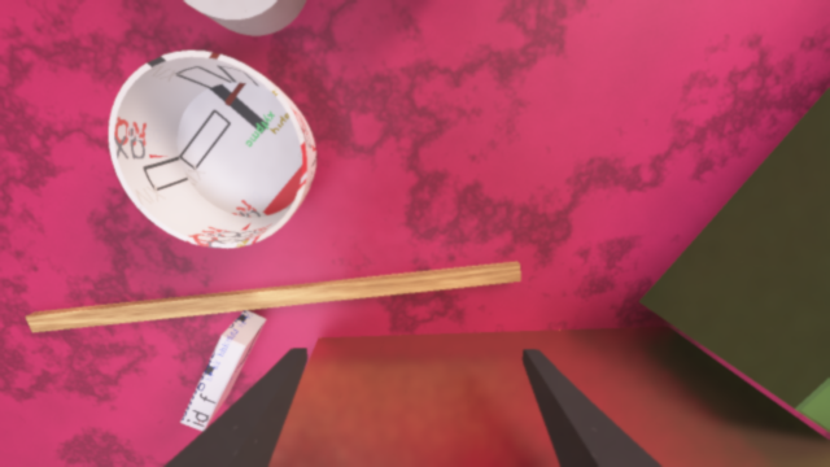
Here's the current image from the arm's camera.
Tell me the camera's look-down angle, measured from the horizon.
74 deg
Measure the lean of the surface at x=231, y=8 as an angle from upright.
90 deg
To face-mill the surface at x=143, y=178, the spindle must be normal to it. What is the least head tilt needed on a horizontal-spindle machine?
6 deg
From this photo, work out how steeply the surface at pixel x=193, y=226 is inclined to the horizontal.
84 deg
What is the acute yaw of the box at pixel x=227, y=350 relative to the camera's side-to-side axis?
60 deg
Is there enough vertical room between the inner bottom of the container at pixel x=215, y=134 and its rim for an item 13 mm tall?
yes
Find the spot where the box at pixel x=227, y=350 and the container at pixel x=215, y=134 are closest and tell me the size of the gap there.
42 mm
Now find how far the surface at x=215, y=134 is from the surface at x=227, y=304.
78 mm
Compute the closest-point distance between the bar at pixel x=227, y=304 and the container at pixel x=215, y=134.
33 mm
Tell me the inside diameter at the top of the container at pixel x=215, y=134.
64 mm
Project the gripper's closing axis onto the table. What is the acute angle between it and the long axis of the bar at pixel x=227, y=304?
6 deg
